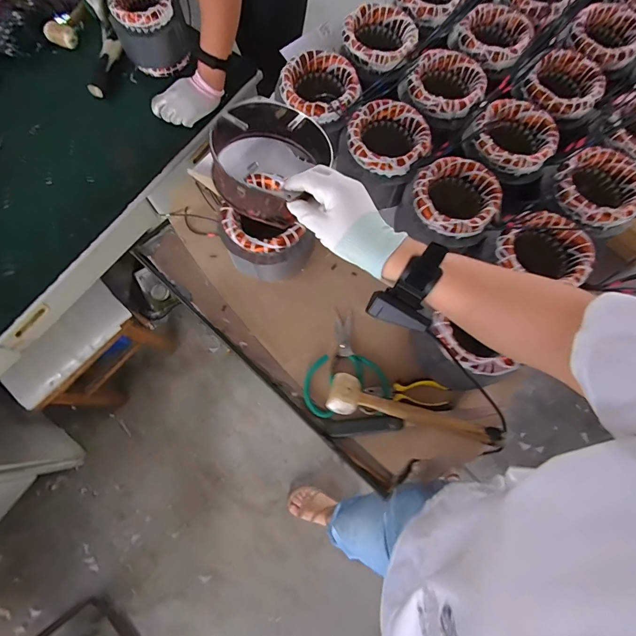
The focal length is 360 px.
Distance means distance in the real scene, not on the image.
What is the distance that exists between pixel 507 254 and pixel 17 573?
1.87 meters

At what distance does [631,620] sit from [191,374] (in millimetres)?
1495

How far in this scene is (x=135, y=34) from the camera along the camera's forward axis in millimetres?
801

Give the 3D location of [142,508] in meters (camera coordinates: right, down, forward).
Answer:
(-0.671, 0.728, 1.371)

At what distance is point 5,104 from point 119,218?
41.1cm

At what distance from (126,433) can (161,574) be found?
52.5 centimetres

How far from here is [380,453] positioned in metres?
0.56

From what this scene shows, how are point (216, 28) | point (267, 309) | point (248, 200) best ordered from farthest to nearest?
point (216, 28)
point (267, 309)
point (248, 200)

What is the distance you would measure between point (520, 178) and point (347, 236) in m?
0.40

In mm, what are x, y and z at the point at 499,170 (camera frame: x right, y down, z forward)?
(304, -248, 602)

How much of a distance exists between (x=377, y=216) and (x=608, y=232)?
0.44m

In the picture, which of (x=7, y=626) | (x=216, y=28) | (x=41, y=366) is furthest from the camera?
(x=7, y=626)

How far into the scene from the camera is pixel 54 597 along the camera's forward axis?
4.209ft

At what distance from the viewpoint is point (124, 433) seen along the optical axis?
1402 millimetres

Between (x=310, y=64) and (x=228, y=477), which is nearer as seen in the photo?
(x=310, y=64)

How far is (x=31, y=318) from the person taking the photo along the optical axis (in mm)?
833

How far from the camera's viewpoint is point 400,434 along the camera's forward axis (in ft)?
1.87

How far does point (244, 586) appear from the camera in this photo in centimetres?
129.4

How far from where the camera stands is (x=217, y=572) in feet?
4.32

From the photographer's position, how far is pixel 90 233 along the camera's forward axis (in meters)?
0.79

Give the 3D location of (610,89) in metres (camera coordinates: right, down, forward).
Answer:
(0.614, -0.478, 0.752)

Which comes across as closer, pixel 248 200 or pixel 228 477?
pixel 248 200

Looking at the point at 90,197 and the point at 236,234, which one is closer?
the point at 236,234
